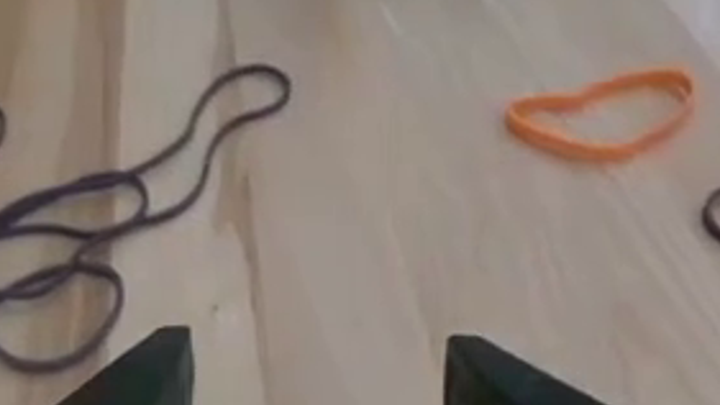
### Give me the difference in range between the point at (142, 32) and the point at (362, 198), the first being farther. Answer in centimeters. A rough figure will do. Just the number.
7

### Give me the difference in range between the point at (362, 96) and the point at (570, 349), the first being farther. Answer in centimeters. A rough figure will do. Just the number.
8

### Give me the difference in range between the point at (352, 14) and the point at (260, 380), the first being farther. Answer in centimeters. A rough figure will do. Just the number.
14

### Checking: how far is the point at (149, 49) from my camera right now? Answer in centimeters. A rough figure will do. Just the number.
34

### Estimate, in the real 3D scene, the distance from the point at (260, 380) to the point at (352, 14). Answer in centimeters. A rough figure will do. Just the number.
19

### Please determine how far apart the point at (362, 198) and the point at (149, 49) are. Answer in centimeters. A rough figure will do. Just the number.
12

### Q: distance between the point at (570, 349) and the point at (362, 96)? Answer in centimeters. A rough figure will do. Just the number.
13

